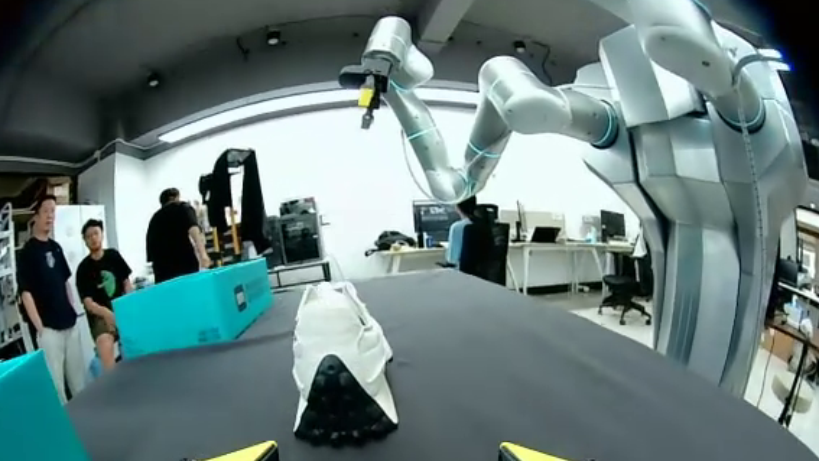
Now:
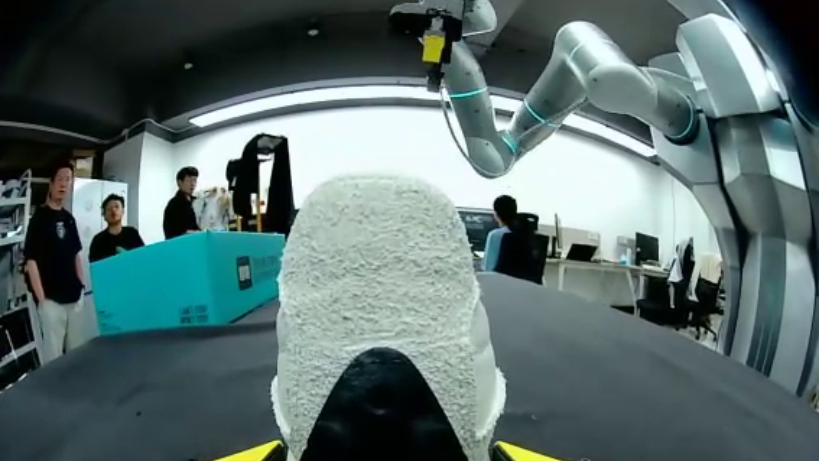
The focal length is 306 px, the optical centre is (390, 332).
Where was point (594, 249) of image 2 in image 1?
[558, 230]
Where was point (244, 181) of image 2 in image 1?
[218, 195]
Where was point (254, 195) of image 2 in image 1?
[228, 208]
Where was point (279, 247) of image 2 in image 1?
[264, 270]
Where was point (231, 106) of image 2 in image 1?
[199, 120]
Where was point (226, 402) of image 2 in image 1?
[255, 389]
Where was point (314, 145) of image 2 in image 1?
[281, 151]
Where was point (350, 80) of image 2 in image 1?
[311, 86]
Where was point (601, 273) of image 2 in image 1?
[567, 253]
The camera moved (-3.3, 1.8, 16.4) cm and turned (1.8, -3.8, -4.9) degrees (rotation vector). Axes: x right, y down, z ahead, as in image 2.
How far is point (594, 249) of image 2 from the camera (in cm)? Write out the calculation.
Match in image 1: (558, 230)
Lens distortion: too large to triangulate
Estimated depth ~ 268.5 cm
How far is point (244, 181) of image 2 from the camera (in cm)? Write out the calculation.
Match in image 1: (218, 195)
Lens distortion: too large to triangulate
Estimated depth ~ 202.1 cm
